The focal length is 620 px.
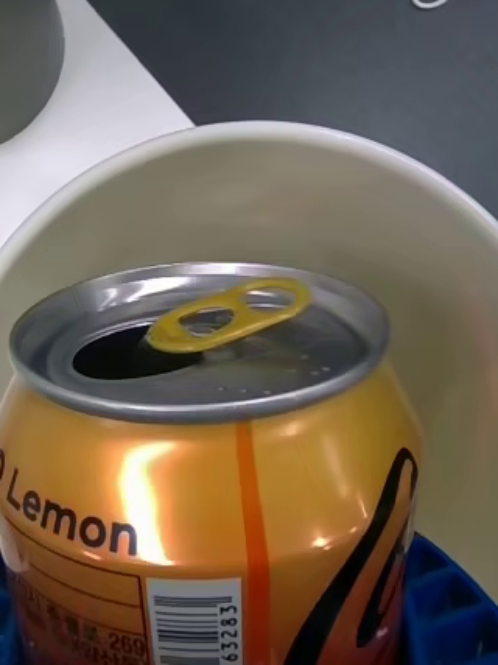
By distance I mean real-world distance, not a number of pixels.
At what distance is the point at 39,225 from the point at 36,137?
279 mm

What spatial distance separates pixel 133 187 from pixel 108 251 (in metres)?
0.04

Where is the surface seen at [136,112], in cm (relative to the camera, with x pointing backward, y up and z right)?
(-43.1, 15.5, -8.0)

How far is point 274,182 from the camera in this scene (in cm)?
22.7

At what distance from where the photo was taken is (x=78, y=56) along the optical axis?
435mm

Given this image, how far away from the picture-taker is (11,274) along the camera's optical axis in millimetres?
197

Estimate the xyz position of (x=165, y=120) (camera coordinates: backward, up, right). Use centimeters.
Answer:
(-43.1, 14.9, -5.9)

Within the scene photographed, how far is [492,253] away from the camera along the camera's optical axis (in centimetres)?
20.9

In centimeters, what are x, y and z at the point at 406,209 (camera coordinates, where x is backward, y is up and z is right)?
(-21.9, 4.3, 5.5)

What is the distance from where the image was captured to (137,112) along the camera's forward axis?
1.414 ft

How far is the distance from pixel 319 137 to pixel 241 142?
25mm

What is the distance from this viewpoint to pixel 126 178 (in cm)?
19.8

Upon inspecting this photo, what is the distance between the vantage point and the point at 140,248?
0.847ft

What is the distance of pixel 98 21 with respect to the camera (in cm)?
43.8

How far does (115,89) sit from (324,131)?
0.29m

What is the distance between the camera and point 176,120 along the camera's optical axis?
0.43m
